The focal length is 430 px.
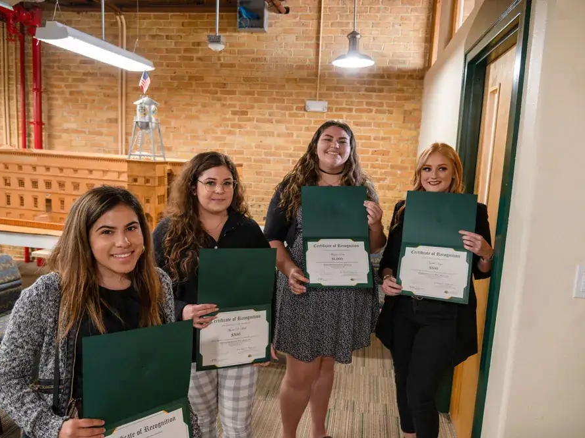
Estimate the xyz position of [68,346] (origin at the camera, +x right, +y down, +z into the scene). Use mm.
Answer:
(-560, 318, 1092)

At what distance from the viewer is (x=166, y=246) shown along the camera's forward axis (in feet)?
5.11

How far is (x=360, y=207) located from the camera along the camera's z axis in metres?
1.71

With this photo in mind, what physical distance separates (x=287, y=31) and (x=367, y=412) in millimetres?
4028

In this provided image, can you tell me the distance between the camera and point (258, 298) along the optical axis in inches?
61.0

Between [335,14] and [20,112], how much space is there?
13.3 ft

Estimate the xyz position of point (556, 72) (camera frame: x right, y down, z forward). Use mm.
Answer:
(819, -457, 1320)

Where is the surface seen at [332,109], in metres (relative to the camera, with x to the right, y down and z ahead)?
(0.46, -1.26, 4.92)

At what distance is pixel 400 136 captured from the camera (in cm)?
487

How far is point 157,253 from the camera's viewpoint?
5.14ft

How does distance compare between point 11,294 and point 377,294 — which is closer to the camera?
point 377,294

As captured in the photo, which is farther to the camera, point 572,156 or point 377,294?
point 377,294

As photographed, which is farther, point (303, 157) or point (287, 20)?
point (287, 20)

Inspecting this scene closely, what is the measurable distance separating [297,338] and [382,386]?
141 cm

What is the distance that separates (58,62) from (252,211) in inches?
118

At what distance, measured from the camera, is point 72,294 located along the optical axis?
1.10 m

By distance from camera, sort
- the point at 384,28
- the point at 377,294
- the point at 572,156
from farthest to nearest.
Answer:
1. the point at 384,28
2. the point at 377,294
3. the point at 572,156

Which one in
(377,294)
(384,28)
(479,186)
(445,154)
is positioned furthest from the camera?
(384,28)

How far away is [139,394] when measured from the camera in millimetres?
1050

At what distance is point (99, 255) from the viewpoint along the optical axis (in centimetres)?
116

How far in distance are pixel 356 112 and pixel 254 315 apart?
12.4 feet

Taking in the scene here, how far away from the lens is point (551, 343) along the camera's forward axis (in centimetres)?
145

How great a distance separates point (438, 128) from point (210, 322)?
9.16 feet
